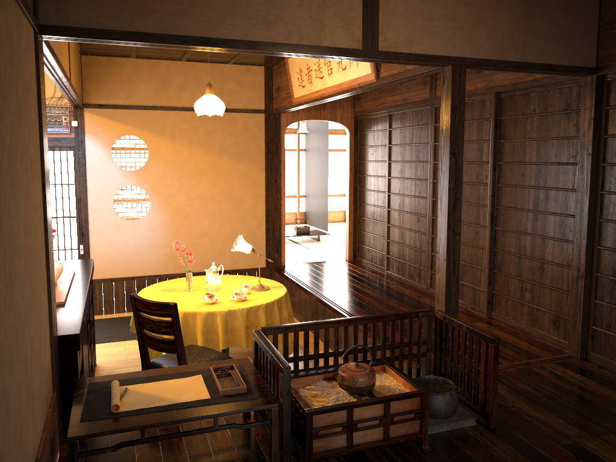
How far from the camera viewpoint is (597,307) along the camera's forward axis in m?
3.77

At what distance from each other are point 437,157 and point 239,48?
3.20m

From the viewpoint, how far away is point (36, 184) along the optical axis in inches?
90.0

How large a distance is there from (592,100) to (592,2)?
64cm

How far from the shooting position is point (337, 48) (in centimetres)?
297

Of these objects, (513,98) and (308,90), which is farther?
(308,90)

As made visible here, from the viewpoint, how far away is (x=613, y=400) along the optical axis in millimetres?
3185

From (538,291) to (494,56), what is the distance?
1.99 metres

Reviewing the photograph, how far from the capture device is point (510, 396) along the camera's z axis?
324cm

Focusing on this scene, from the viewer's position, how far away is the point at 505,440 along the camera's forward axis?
2.73 metres

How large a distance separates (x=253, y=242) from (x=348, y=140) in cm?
190

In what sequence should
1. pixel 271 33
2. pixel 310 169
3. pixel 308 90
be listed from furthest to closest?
pixel 310 169
pixel 308 90
pixel 271 33

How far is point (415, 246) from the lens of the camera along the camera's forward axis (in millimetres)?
5949

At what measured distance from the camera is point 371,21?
3.03 meters

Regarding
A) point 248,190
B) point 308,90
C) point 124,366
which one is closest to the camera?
point 124,366

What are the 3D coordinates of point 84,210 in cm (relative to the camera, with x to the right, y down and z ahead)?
(-260, -5, 621)

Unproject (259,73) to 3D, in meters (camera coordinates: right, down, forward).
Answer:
(-0.61, -1.81, 6.76)

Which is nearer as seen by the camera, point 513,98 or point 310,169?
point 513,98

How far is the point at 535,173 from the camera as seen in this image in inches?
168

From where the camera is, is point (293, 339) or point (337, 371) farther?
point (293, 339)

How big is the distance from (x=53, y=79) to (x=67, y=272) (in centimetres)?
145

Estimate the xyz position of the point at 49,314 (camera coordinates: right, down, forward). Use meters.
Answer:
(-1.23, 0.47, 2.54)

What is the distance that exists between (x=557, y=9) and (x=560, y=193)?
1333 mm
